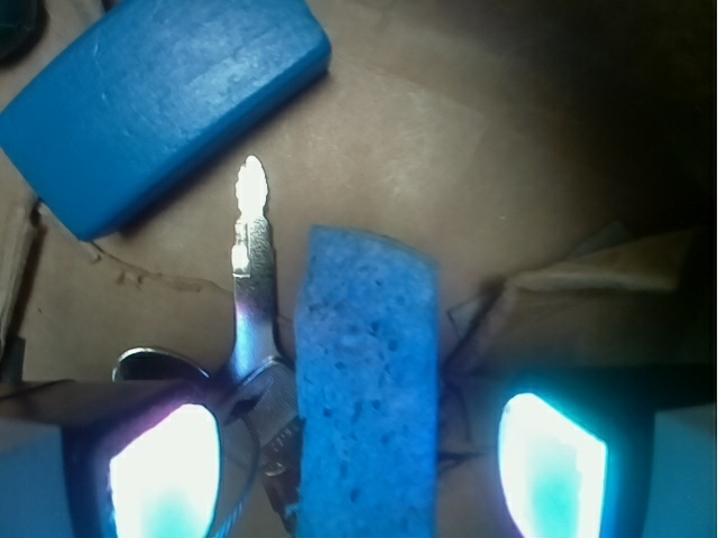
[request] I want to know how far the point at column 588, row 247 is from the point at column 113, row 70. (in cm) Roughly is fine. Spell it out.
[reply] eleven centimetres
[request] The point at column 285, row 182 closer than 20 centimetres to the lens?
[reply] yes
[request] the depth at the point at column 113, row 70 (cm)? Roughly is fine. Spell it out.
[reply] six centimetres
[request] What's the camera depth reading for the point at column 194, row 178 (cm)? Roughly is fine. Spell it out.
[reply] eight centimetres
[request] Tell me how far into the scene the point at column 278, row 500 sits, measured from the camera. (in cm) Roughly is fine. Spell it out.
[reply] nine centimetres
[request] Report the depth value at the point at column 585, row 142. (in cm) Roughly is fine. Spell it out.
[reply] eight centimetres
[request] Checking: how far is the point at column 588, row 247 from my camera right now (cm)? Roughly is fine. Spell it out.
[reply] eight centimetres
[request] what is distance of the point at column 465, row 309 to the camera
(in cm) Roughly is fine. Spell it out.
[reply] nine centimetres
